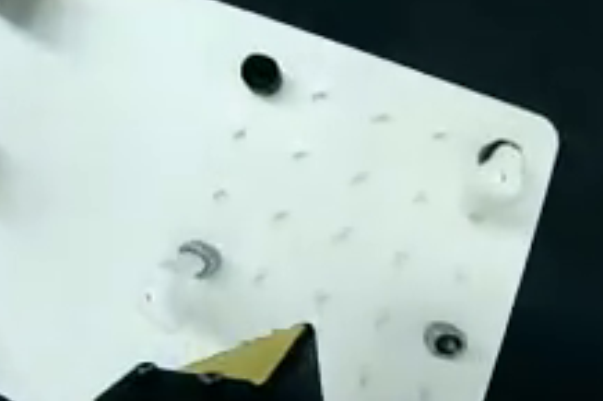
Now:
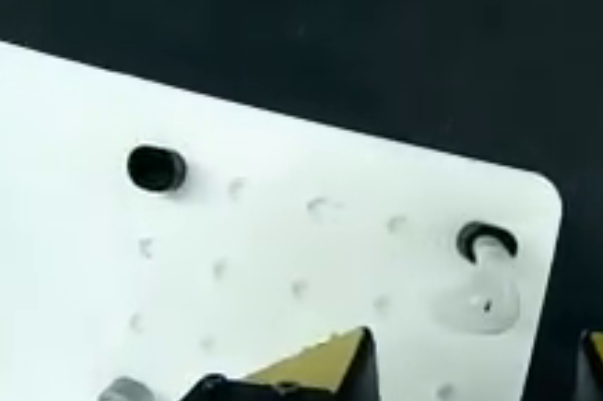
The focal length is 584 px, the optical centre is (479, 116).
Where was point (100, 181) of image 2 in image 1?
[210, 81]
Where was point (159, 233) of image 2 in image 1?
[251, 127]
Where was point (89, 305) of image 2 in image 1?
[181, 178]
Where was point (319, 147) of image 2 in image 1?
[386, 75]
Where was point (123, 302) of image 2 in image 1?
[211, 178]
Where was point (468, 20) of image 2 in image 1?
[502, 2]
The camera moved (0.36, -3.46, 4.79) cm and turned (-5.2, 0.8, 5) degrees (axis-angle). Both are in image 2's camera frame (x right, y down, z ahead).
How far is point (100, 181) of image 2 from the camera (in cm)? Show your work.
Match in image 1: (210, 81)
Lens distortion: too large to triangulate
Estimated depth ≈ 12.1 cm
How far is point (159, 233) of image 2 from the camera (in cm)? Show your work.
Match in image 1: (251, 127)
Lens distortion: too large to triangulate
Estimated depth ≈ 12.4 cm
